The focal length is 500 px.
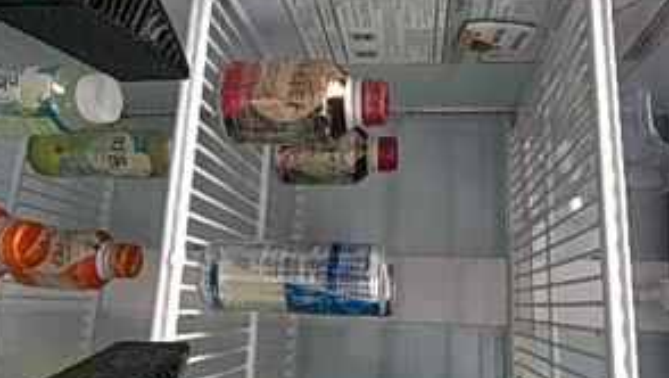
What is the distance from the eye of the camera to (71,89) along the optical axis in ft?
1.355

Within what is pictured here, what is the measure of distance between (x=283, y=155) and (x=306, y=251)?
0.182 meters

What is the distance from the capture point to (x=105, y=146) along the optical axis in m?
0.560

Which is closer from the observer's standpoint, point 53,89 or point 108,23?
point 108,23

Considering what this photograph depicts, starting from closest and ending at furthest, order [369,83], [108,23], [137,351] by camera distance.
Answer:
[108,23]
[137,351]
[369,83]

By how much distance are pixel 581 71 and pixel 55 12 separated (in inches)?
13.57

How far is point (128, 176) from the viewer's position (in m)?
0.572

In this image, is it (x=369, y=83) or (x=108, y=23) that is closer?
(x=108, y=23)

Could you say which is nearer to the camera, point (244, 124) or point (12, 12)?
point (12, 12)

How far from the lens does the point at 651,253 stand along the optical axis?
58.3 centimetres

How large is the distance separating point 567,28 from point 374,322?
0.414 meters

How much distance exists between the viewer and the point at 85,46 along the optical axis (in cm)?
14.6

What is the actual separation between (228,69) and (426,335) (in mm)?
415

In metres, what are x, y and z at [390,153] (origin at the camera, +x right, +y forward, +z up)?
(0.059, 0.514, 0.036)

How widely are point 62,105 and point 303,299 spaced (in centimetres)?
25.1

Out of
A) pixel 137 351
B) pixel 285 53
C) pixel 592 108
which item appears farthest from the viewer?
pixel 285 53

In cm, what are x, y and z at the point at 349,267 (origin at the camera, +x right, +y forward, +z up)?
(1.1, 34.8, -5.6)

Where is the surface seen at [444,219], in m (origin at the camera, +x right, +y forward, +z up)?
(0.148, 0.653, -0.042)

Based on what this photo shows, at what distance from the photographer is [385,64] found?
0.541m

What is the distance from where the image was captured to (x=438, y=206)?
65.9cm

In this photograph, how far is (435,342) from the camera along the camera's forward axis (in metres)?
0.618

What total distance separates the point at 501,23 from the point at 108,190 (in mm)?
574

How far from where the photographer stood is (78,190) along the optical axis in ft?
2.228
